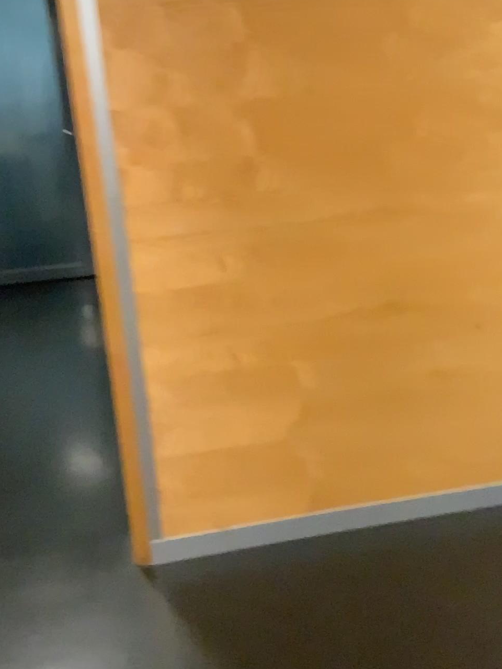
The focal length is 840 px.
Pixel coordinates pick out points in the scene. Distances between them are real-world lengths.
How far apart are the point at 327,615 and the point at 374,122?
131 cm

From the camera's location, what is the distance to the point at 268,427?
246cm

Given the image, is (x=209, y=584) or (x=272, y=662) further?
(x=209, y=584)

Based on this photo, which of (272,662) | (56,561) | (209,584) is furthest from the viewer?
(56,561)

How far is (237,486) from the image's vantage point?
8.23 feet

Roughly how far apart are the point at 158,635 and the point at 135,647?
0.21ft

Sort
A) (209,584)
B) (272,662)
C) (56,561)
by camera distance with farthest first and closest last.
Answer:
(56,561), (209,584), (272,662)

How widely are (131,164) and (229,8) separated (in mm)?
472

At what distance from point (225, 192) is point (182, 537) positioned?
1032 mm

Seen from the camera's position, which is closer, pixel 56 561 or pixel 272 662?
pixel 272 662

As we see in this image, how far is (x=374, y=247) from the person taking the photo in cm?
235

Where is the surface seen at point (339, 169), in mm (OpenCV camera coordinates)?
(241, -454, 2259)

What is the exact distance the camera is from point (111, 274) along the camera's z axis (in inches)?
88.7

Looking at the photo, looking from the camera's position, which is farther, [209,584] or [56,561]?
[56,561]

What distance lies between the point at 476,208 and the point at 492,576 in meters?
1.02

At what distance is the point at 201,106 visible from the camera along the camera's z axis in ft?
7.04

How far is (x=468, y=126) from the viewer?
2.28 m

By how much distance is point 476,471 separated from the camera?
8.60 feet

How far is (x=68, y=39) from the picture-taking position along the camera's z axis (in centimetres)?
205

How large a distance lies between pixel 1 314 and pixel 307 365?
3.02m

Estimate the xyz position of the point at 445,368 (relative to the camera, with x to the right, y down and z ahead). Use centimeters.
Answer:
(58, 10, 250)

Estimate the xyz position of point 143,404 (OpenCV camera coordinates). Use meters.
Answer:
(-0.30, 0.19, 2.37)

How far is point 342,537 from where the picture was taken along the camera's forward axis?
2512 mm
